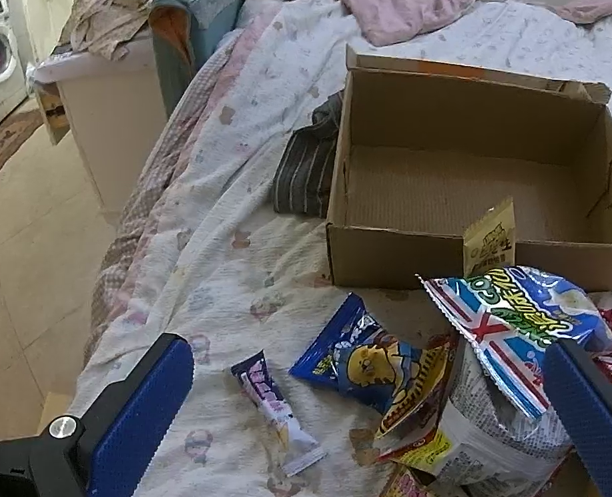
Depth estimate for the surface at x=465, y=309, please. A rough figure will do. 209 millimetres
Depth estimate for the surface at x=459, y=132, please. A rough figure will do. 401 millimetres
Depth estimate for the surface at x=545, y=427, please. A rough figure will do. 161 millimetres
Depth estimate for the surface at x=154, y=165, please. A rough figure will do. 520 millimetres
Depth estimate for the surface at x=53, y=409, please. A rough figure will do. 624 millimetres
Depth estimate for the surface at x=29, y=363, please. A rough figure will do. 853 millimetres
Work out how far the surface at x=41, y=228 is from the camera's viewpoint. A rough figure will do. 1217 millimetres
